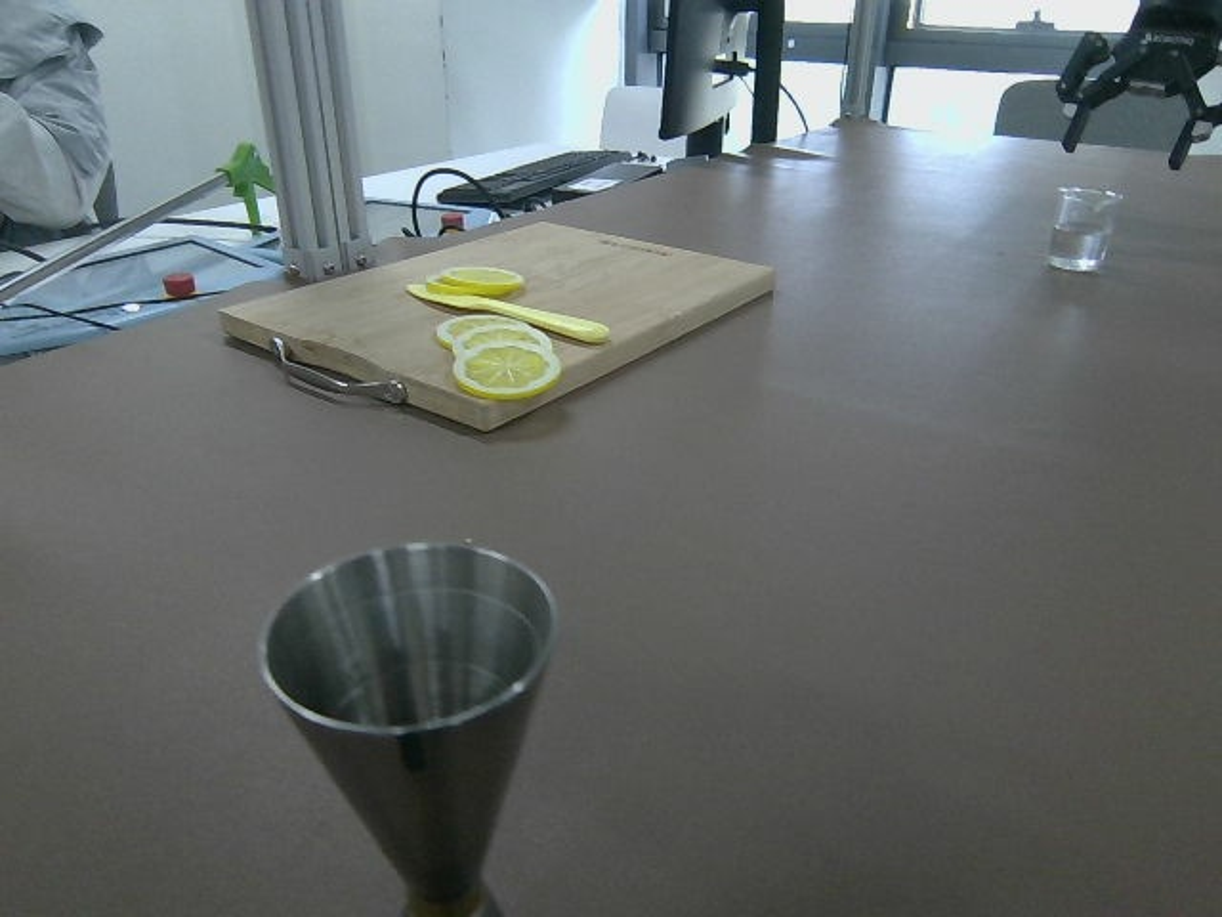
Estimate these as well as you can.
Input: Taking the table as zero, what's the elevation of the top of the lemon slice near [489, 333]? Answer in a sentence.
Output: The top of the lemon slice near [489, 333] is 1.0 inches above the table.
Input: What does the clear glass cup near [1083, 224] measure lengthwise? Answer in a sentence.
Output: From one end to the other, the clear glass cup near [1083, 224] is roughly 2.6 inches.
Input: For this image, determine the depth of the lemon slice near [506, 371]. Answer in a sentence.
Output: In this image, the depth of the lemon slice near [506, 371] is roughly 18.9 inches.
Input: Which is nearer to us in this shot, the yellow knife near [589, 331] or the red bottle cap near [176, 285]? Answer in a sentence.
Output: Of the yellow knife near [589, 331] and the red bottle cap near [176, 285], nearest the camera position is the yellow knife.
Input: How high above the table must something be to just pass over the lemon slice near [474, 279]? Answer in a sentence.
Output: Measured up from the table, the highest point of the lemon slice near [474, 279] is at 1.2 inches.
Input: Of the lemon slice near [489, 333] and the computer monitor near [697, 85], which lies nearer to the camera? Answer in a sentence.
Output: The lemon slice near [489, 333] and the computer monitor near [697, 85] differ in depth, and the closer of them is the lemon slice.
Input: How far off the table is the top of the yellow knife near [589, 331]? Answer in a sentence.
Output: The top of the yellow knife near [589, 331] is 1.0 inches above the table.
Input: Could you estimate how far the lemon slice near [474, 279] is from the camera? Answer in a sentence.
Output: The camera depth at the lemon slice near [474, 279] is 23.9 inches.
